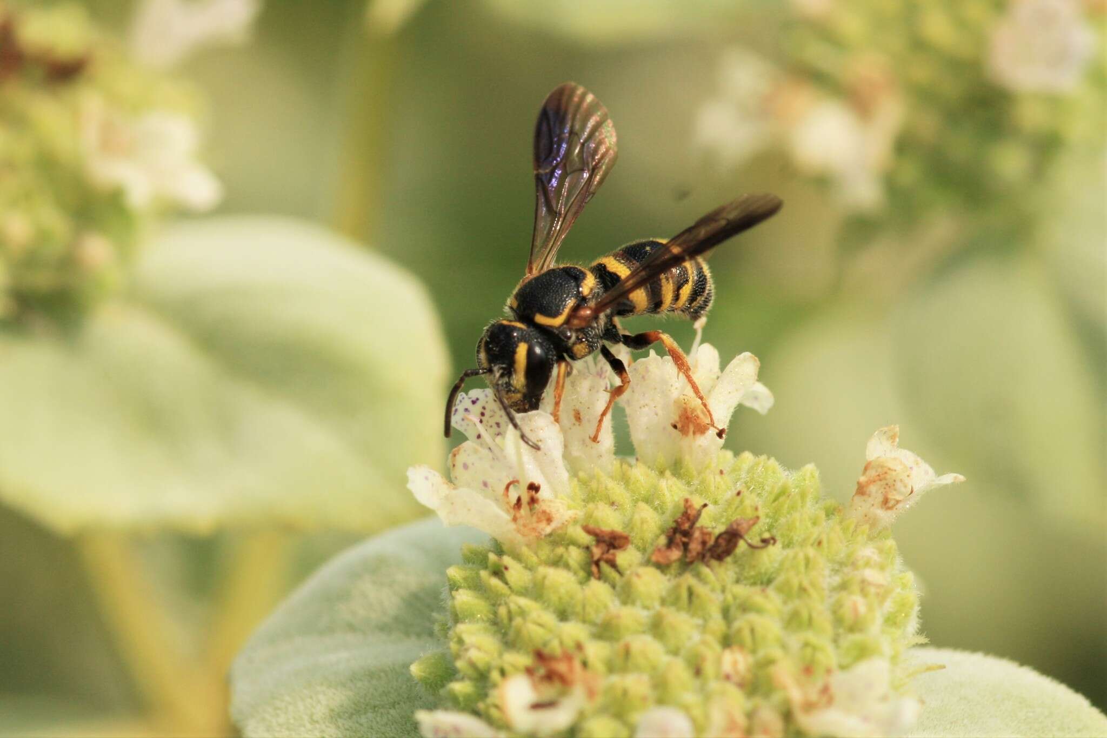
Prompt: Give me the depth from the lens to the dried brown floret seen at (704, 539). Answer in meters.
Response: 0.051

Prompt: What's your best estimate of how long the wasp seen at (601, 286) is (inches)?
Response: 0.4

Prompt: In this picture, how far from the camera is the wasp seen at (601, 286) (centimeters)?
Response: 6.2

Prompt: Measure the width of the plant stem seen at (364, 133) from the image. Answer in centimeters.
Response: 0.2

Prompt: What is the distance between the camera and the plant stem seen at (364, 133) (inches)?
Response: 3.7

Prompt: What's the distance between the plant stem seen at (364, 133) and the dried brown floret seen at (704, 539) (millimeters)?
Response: 47

